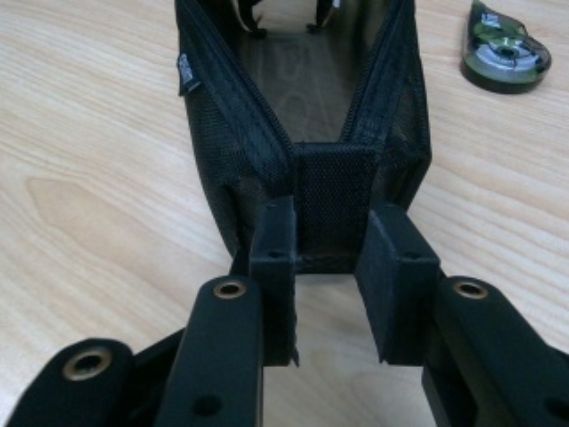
<question>distance camera the spot at pixel (57, 319)
Measure in centimetres. A rough figure will do. Use a full sentence.</question>
<answer>Looking through the camera, the spot at pixel (57, 319) is about 15 cm away.</answer>
<question>Please report the distance between the lens and the spot at pixel (80, 148). Measure in centimetres. A rough figure will do. Use a full sentence.</question>
<answer>The picture puts the spot at pixel (80, 148) at a depth of 20 cm.</answer>
<question>Who's closer to the camera, the spot at pixel (239, 143) or the spot at pixel (61, 298)? Use a full sentence.</question>
<answer>Looking at the spot at pixel (239, 143) and the spot at pixel (61, 298), the camera sits closer to the spot at pixel (239, 143).</answer>
<question>The spot at pixel (66, 120) or the spot at pixel (173, 249), which one's closer? Use a full sentence.</question>
<answer>For the spot at pixel (173, 249) versus the spot at pixel (66, 120), closer to the camera is the spot at pixel (173, 249).</answer>
<question>What's the distance from my viewpoint to the spot at pixel (72, 203) in centimetres? A rough figure will do. Use a full sentence.</question>
<answer>The picture puts the spot at pixel (72, 203) at a depth of 18 cm.</answer>
